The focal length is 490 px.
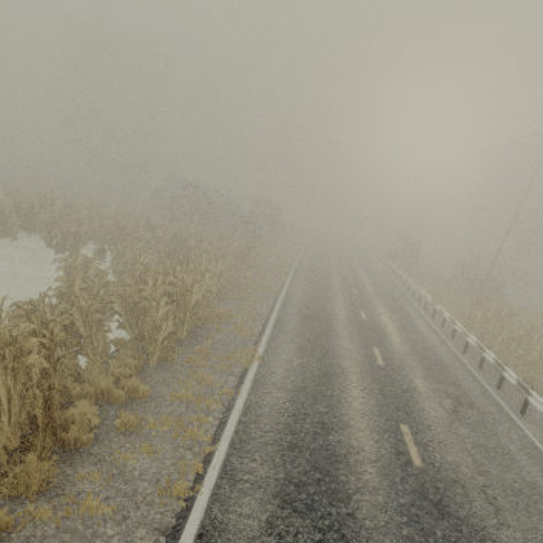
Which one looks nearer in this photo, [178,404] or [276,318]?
[178,404]

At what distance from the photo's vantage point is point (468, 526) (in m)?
7.18

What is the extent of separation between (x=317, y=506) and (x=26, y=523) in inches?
153

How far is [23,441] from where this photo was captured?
714 cm

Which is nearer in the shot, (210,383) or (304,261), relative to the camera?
(210,383)

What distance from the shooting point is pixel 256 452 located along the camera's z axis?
8.29 m

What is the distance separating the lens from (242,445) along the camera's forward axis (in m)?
8.49

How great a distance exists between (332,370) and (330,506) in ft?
20.3

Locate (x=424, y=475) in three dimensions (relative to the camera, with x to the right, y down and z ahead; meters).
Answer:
(2.80, 3.75, 8.48)

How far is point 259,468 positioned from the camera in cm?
781

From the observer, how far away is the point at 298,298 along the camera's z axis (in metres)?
21.9

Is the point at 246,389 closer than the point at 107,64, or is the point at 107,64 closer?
the point at 246,389

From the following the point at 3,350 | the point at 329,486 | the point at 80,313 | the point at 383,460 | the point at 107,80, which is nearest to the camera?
the point at 3,350

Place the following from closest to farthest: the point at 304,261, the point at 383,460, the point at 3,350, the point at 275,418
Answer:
the point at 3,350
the point at 383,460
the point at 275,418
the point at 304,261

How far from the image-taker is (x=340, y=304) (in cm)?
2227

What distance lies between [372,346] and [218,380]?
6.76 metres

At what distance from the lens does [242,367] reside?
12.5 metres

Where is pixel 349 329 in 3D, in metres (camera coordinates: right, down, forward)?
(2.92, 2.24, 18.09)

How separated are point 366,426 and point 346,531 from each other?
368 centimetres

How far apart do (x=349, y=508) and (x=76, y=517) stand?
12.7ft
